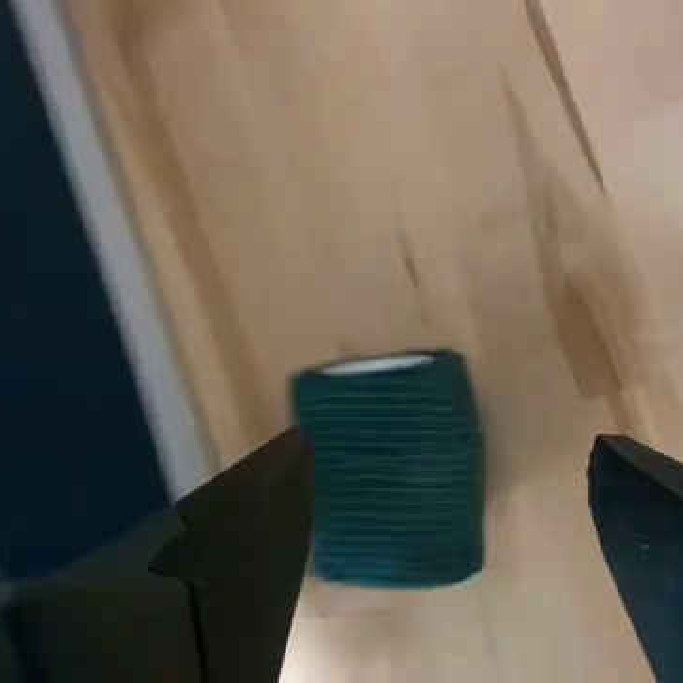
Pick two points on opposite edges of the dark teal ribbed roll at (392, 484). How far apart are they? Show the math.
Physical size ≈ 5.8 cm
Endpoints: (381, 355), (402, 588)
Apparent size = √((402 - 381)² + (588 - 355)²) = 234 px
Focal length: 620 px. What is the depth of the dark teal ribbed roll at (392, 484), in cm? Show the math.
Distance = focal length × physical size / apparent size = 620 × 5.8 / 234 = 15.4 cm
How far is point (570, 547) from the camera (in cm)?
17.3
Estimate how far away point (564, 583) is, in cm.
17.4
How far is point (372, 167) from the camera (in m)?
0.185
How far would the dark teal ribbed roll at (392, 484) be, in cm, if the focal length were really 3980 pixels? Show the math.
Distance = focal length × physical size / apparent size = 3980 × 5.8 / 234 = 98.6 cm
